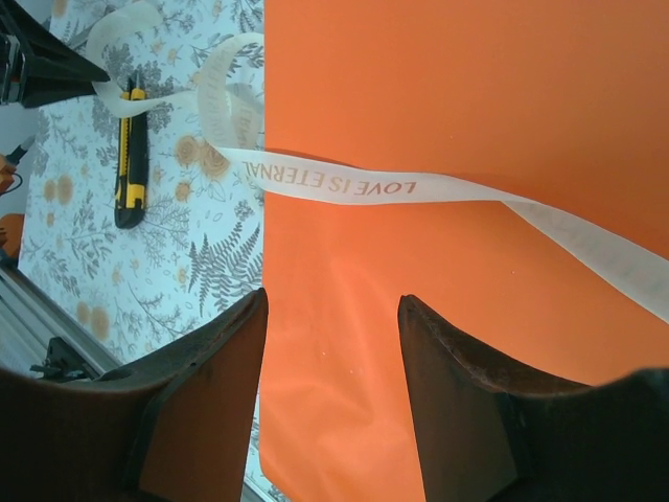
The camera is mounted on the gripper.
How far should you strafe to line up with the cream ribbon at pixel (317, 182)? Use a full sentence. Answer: The horizontal offset in the image from the tool tip to the cream ribbon at pixel (317, 182) is 1.0 cm left.
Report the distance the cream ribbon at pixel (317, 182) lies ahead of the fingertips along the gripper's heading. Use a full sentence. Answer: The axial distance from the jaws to the cream ribbon at pixel (317, 182) is 10.6 cm.
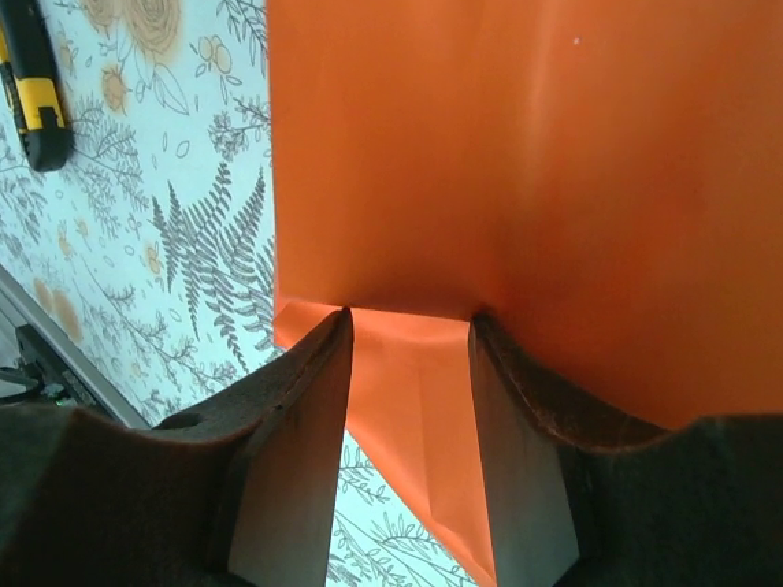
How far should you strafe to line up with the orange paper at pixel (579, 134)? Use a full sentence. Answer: The horizontal offset in the image from the tool tip to the orange paper at pixel (579, 134) is 3.6 cm right.
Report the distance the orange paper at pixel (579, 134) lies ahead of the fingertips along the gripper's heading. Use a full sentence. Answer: The axial distance from the jaws to the orange paper at pixel (579, 134) is 1.1 cm.
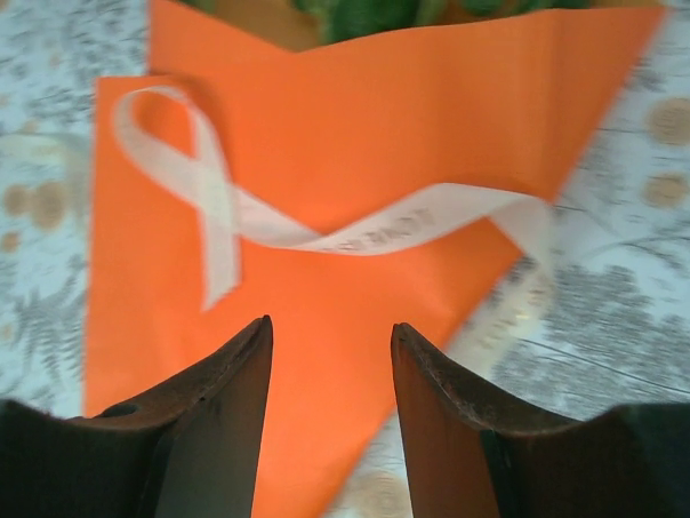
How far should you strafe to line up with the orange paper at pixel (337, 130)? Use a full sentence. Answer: The horizontal offset in the image from the tool tip to the orange paper at pixel (337, 130) is 0.2 cm right.
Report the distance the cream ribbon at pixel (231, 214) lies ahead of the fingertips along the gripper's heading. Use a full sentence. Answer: The axial distance from the jaws to the cream ribbon at pixel (231, 214) is 12.5 cm.
